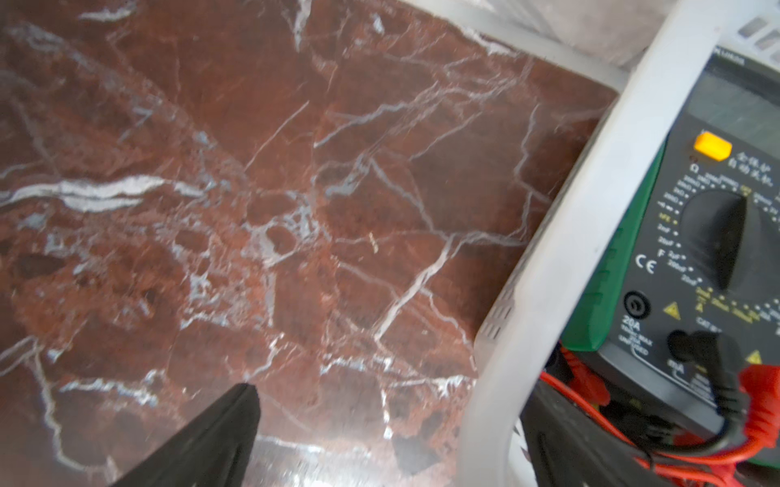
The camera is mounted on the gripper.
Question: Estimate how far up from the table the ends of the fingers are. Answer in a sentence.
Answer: I'd estimate 81 millimetres.

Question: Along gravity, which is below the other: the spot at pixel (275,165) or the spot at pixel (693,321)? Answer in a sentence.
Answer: The spot at pixel (275,165) is lower.

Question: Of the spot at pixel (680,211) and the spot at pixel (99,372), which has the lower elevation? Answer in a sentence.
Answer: The spot at pixel (99,372) is lower.

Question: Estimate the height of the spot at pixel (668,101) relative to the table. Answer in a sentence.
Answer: Its height is 106 millimetres.

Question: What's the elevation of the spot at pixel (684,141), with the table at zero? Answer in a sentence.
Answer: It's 64 millimetres up.

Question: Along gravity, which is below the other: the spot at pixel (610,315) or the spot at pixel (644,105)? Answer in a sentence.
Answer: The spot at pixel (610,315) is lower.

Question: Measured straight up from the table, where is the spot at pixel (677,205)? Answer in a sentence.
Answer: It's 67 millimetres up.

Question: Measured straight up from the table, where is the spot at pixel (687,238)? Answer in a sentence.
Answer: It's 69 millimetres up.

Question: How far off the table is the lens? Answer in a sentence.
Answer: It's 179 millimetres up.

